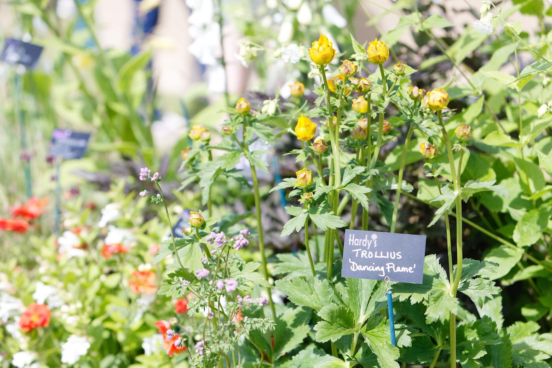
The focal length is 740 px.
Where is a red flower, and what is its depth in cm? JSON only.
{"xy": [171, 341], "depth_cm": 115.2}
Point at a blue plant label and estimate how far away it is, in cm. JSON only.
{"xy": [384, 256], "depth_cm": 96.6}
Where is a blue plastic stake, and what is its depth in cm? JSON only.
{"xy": [391, 318], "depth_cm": 94.4}
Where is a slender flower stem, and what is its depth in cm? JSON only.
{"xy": [400, 177], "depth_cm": 100.2}
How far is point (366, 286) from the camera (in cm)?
102.2
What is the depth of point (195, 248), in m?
1.021
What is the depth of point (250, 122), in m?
1.098
